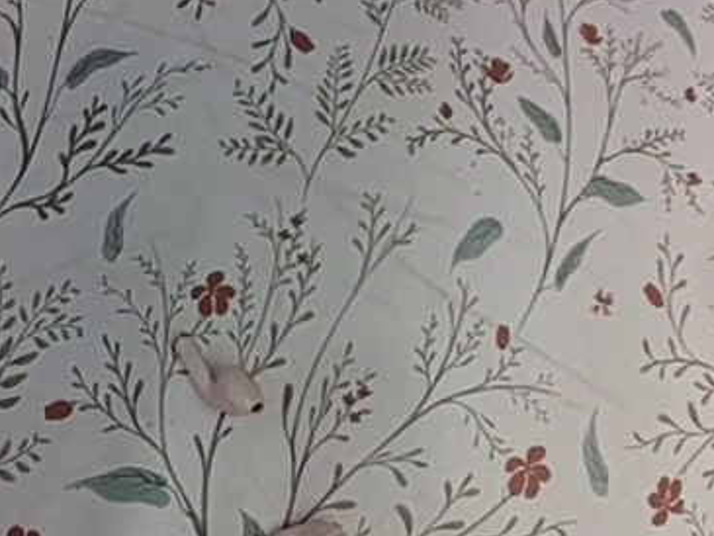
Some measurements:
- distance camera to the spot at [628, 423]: 232 mm
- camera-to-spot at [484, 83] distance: 254 mm
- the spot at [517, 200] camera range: 243 mm
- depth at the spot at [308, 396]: 210 mm
